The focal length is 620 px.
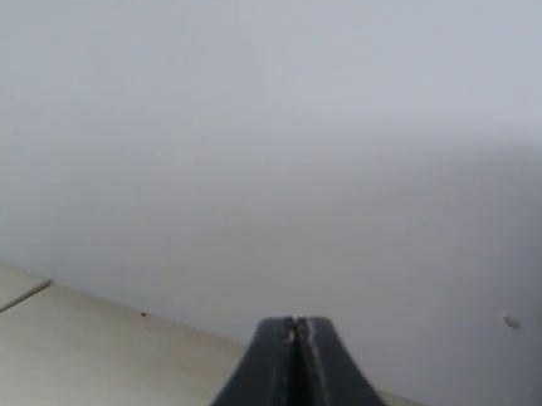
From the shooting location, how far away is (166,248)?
731 mm

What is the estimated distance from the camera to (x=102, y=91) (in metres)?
0.698

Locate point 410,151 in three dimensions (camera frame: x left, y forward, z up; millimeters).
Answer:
(-143, 628, 53)

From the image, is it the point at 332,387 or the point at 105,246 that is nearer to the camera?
the point at 332,387

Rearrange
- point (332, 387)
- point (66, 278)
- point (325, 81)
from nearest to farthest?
point (332, 387) → point (325, 81) → point (66, 278)

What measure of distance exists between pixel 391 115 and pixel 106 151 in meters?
0.327

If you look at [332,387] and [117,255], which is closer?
[332,387]

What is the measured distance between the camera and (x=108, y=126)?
2.321 feet

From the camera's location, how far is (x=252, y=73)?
648mm

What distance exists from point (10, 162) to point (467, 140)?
0.526 metres

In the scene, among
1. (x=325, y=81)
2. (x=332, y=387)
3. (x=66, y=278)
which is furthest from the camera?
(x=66, y=278)

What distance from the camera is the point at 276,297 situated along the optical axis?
2.333 ft

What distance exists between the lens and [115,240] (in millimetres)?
746

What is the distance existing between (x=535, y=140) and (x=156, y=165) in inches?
15.79

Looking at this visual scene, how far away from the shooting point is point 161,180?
709 millimetres

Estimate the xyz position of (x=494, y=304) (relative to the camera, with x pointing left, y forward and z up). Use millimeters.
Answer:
(-236, 648, -107)

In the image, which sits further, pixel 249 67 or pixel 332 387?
pixel 249 67

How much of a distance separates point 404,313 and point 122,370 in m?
0.301

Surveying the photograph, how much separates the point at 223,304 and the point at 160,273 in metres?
0.084

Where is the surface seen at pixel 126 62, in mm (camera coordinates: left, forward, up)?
(157, 681, 154)

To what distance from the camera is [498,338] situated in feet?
2.156

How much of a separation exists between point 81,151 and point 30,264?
0.557 ft

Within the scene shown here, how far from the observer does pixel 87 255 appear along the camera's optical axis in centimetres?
76.2
